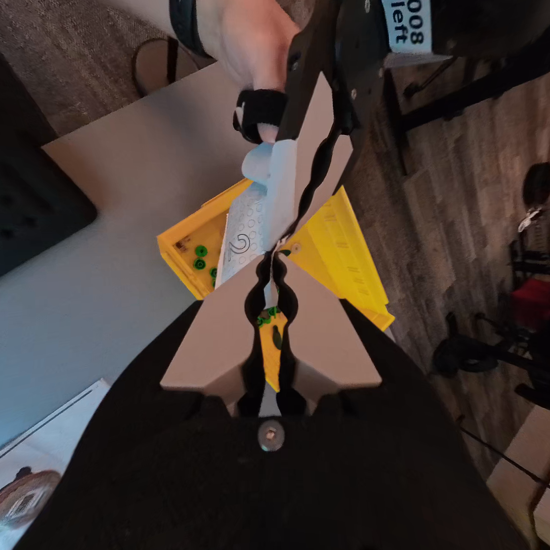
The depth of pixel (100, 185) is 263 millimetres.
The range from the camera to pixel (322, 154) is 157 millimetres.
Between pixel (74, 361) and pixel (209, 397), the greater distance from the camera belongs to pixel (74, 361).
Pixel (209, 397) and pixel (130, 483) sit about 21 millimetres from each other.
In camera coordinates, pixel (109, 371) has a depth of 299 millimetres.
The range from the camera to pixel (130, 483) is 43 millimetres.
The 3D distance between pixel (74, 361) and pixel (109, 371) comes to 40 millimetres.
